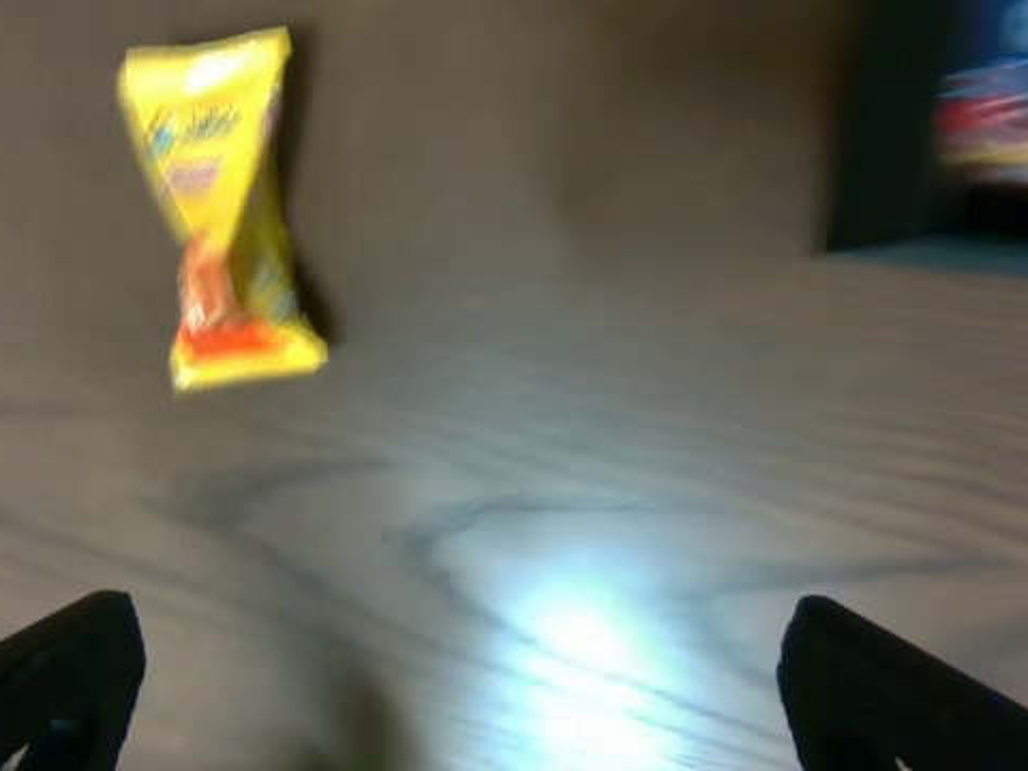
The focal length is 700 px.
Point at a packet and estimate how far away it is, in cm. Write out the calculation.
Position in the image: (200, 88)
Endpoints: (200, 46), (249, 378)
Apparent size = √((249 - 200)² + (378 - 46)²) = 336 px
Actual size ≈ 12.3 cm
Depth = focal length · actual size / apparent size = 700 · 12.3 / 336 = 25.6 cm
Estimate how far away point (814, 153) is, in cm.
23.3
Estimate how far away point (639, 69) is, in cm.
24.1
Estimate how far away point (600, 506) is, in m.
0.266
